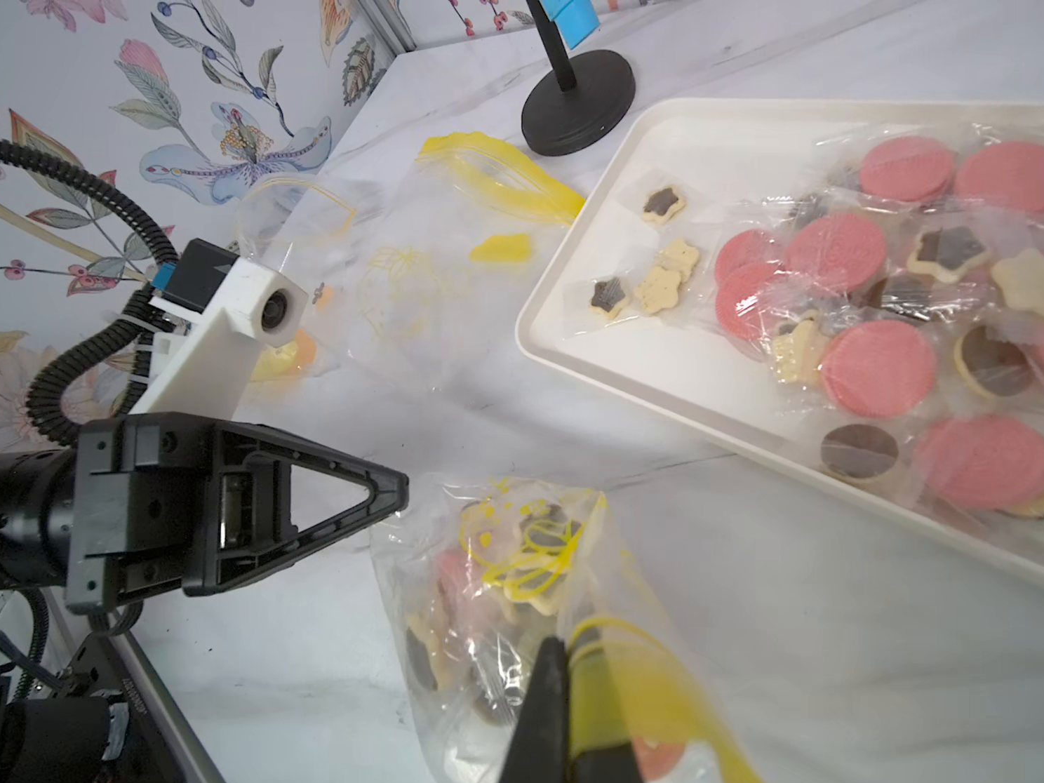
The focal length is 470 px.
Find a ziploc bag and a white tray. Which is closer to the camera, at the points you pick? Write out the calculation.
Ziploc bag: at (429, 299), depth ~ 42.4 cm
White tray: at (727, 144), depth ~ 34.3 cm
Compare the depths: 34.3 < 42.4
Closer to the camera: white tray
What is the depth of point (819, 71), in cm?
34.7
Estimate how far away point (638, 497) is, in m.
0.27
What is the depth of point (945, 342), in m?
0.21
